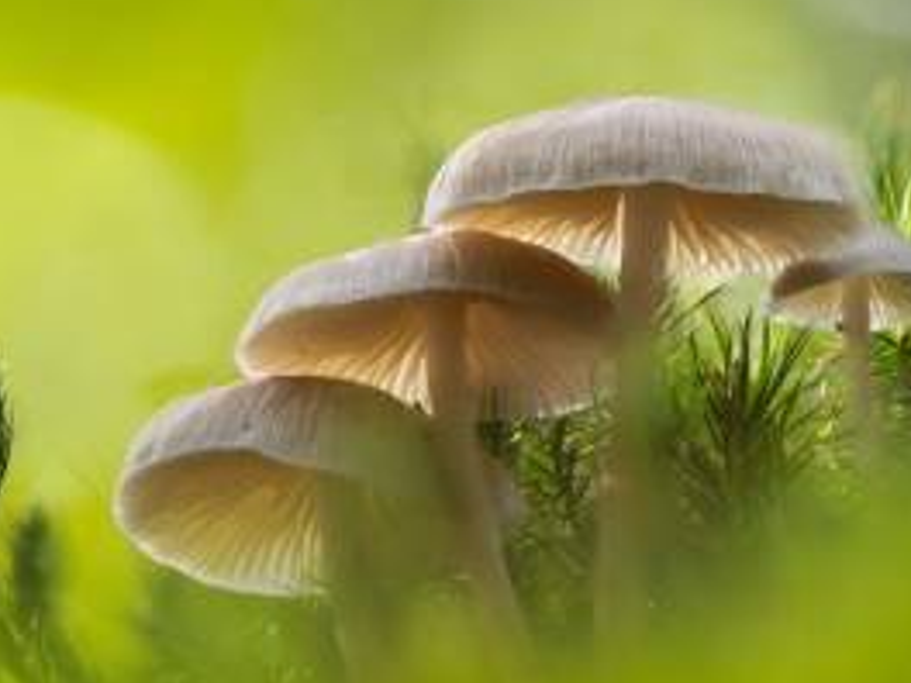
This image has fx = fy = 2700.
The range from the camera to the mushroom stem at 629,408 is 20 centimeters.
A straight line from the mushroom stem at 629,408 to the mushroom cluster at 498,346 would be 2 centimeters long.
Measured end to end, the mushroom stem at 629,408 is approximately 3 centimeters.
